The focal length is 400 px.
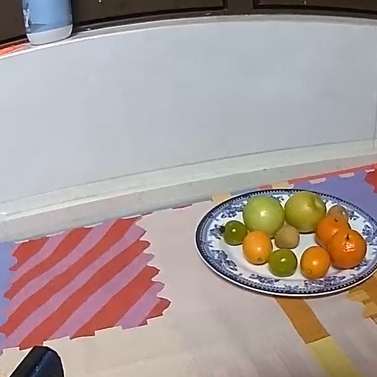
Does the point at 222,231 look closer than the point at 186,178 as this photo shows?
Yes

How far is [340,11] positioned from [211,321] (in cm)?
50.8

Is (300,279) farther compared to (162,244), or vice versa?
(162,244)

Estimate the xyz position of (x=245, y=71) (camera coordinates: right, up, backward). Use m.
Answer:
(0.072, 0.153, -0.502)

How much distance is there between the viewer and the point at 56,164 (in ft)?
1.61

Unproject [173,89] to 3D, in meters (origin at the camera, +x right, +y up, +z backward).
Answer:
(-0.021, 0.124, -0.491)

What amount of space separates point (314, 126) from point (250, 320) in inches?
12.84

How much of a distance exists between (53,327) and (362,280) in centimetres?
30.9

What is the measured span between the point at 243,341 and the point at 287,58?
369 mm

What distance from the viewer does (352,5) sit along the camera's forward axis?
0.56 m

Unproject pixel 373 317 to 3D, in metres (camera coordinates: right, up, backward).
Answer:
(0.171, -0.117, -0.326)

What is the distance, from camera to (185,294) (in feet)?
1.27

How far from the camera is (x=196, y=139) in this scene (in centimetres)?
52.5

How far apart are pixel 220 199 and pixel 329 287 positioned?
222mm

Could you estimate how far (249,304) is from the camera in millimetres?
364

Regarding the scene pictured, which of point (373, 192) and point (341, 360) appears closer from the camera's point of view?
point (341, 360)

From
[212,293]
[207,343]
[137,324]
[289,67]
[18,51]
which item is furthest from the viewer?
[289,67]

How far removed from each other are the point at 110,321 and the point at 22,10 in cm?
40.6

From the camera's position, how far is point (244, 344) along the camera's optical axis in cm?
31.9

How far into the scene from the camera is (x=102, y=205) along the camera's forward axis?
0.51 metres

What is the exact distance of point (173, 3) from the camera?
50.7 centimetres

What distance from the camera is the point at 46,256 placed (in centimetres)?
46.9

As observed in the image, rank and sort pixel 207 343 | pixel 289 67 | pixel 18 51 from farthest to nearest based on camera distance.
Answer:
pixel 289 67 > pixel 18 51 > pixel 207 343
